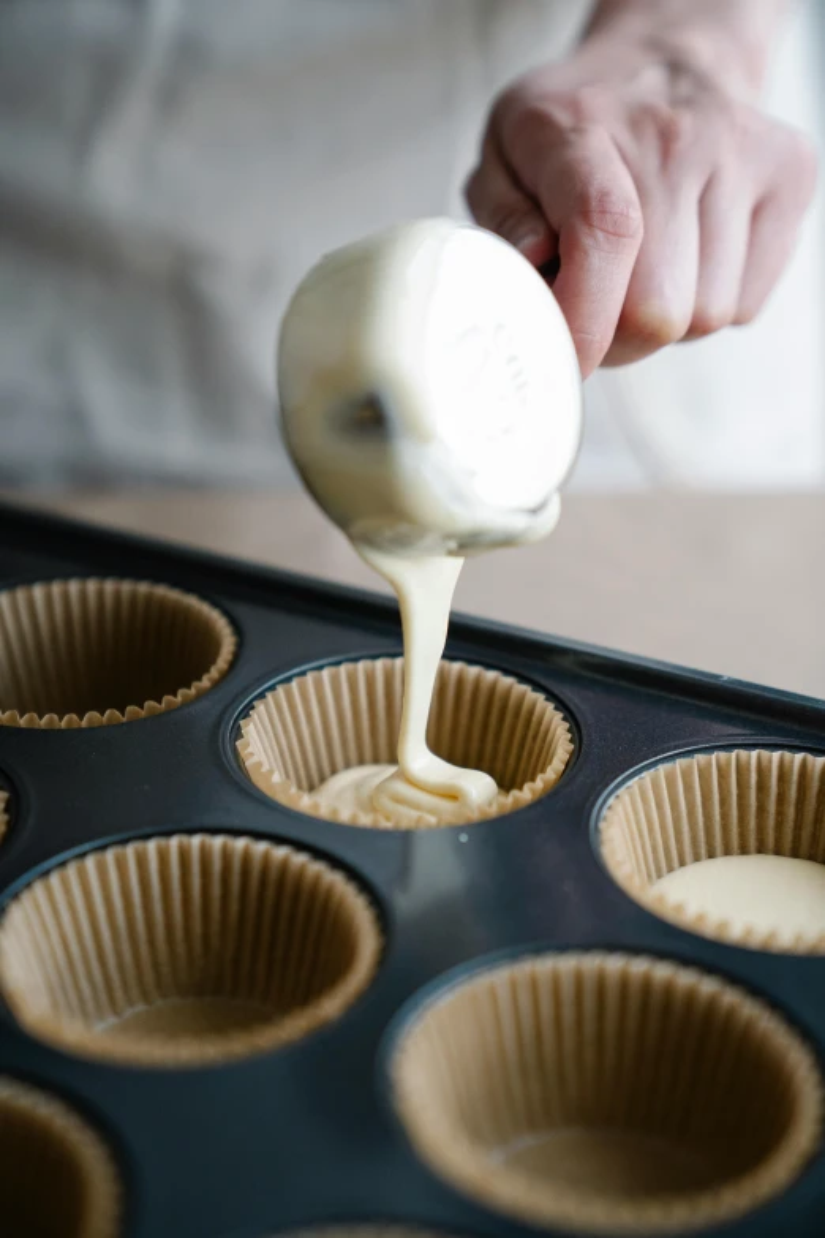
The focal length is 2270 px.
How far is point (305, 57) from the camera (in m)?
0.59
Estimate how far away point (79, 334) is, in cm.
60.8
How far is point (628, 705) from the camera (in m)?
0.45
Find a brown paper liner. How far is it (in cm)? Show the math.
Position in the image: (373, 721)
Opposite edges: (244, 734), (569, 734)
Apparent span = 569 - 244 = 325 px
Physical span ≈ 6.8 cm
Distance from the camera = focal length * physical span / apparent span = 2270 * 6.8 / 325 = 47.5 cm
